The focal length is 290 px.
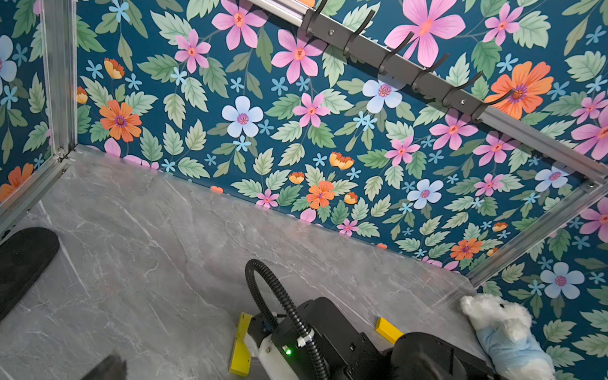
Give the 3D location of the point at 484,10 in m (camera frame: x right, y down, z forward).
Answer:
(0.299, -0.280, 0.539)

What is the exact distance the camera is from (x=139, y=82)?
0.550 metres

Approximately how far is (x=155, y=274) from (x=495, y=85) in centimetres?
71.6

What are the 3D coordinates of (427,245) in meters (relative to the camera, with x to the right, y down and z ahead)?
(0.352, 0.156, 0.875)

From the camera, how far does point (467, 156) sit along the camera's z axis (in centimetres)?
71.7

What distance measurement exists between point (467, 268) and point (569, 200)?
11.56 inches

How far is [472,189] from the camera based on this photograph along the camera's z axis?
2.528 feet

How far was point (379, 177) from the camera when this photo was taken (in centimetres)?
72.9

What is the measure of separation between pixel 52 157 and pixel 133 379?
19.39 inches

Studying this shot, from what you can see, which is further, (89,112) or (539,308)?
(539,308)

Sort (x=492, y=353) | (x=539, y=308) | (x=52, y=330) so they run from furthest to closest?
(x=539, y=308) > (x=492, y=353) > (x=52, y=330)

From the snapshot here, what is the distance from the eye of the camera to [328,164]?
697 millimetres

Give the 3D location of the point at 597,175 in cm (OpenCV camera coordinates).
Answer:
(65.0, -2.7, 72.9)

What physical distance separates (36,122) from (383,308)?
31.84 inches

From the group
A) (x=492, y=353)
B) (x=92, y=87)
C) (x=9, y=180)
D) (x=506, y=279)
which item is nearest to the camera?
(x=9, y=180)

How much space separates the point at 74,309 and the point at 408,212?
74.4 cm

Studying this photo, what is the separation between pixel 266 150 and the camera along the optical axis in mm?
662

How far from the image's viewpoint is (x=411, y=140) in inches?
26.88

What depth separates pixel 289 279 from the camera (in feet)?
1.957

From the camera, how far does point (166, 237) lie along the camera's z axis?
519 mm

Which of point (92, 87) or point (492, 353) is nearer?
point (92, 87)

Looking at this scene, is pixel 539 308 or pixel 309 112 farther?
pixel 539 308

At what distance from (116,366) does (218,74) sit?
0.562 m
